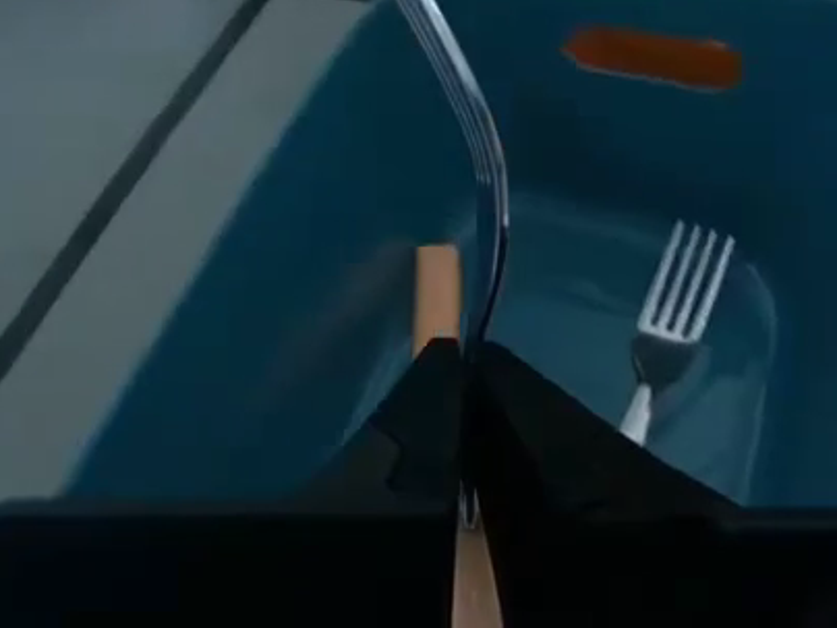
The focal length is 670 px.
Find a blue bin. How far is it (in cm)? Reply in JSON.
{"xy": [825, 129], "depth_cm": 21.5}
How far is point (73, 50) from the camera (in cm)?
188.4
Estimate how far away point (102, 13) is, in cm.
195.0
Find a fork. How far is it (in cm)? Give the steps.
Location: (672, 305)
Opposite edges: (636, 321), (700, 345)
Apparent span = √((700 − 636)² + (345 − 321)²) = 68 px
Physical span ≈ 2.6 cm
Depth = focal length × physical span / apparent span = 670 × 2.6 / 68 = 25.6 cm
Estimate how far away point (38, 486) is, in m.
1.210
